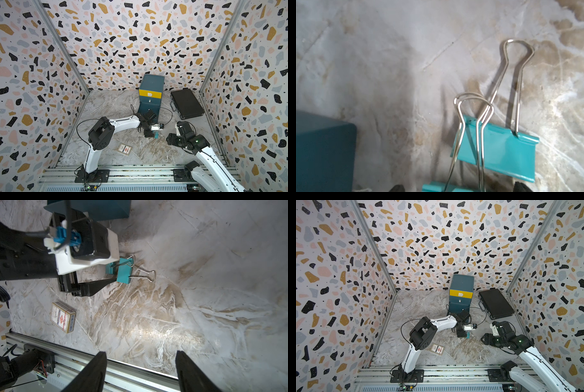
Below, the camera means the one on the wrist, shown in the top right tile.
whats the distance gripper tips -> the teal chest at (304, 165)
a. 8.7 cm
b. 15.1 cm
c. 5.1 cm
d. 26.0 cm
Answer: a
